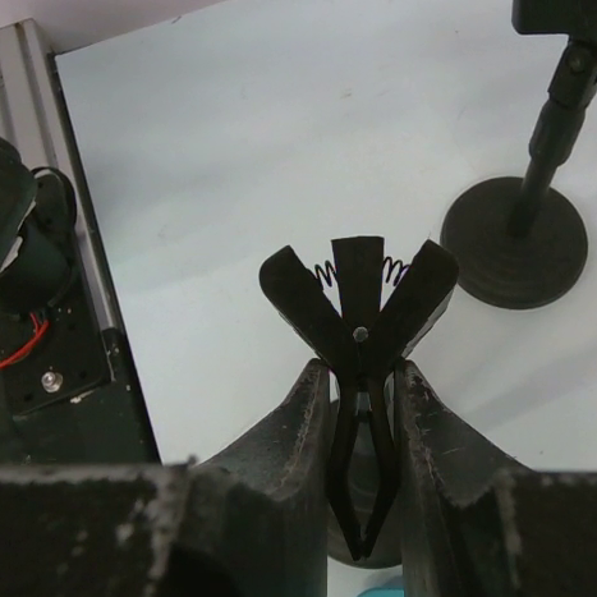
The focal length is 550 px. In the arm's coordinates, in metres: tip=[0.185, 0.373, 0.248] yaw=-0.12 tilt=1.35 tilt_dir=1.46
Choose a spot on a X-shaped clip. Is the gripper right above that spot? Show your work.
X-shaped clip: at (361, 338)
Going straight down, the gripper lands at: (365, 371)
Gap right in the image: about 0.000 m
Gap up in the image: about 0.004 m
Image right, in the arm's axes = (cos(yaw), sin(yaw)) = (cos(-0.12), sin(-0.12)) = (0.993, -0.120)
Image up, in the arm's axes = (-sin(yaw), cos(yaw)) = (0.120, 0.993)
Move = gap right * image right + gap up * image up = 0.000 * (0.993, -0.120) + 0.004 * (0.120, 0.993) = (0.000, 0.004) m
Target = tip + move = (0.185, 0.373) + (0.000, 0.004) = (0.185, 0.377) m
Length of the move = sqrt(0.000^2 + 0.004^2) = 0.004 m
Lined up (within 0.02 m)? 0.004 < 0.02, so yes
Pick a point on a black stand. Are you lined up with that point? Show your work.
Black stand: at (515, 239)
Going straight down, the gripper lands at: (365, 371)
Gap right in the image: about 0.099 m
Gap up in the image: about 0.177 m
Image right, in the arm's axes = (cos(yaw), sin(yaw)) = (cos(-0.12), sin(-0.12)) = (0.993, -0.120)
Image up, in the arm's axes = (-sin(yaw), cos(yaw)) = (0.120, 0.993)
Move = gap right * image right + gap up * image up = 0.099 * (0.993, -0.120) + 0.177 * (0.120, 0.993) = (0.120, 0.164) m
Target = tip + move = (0.185, 0.373) + (0.120, 0.164) = (0.305, 0.537) m
Length of the move = sqrt(0.120^2 + 0.164^2) = 0.203 m
Lined up (within 0.02 m)? 0.203 >= 0.02, so no
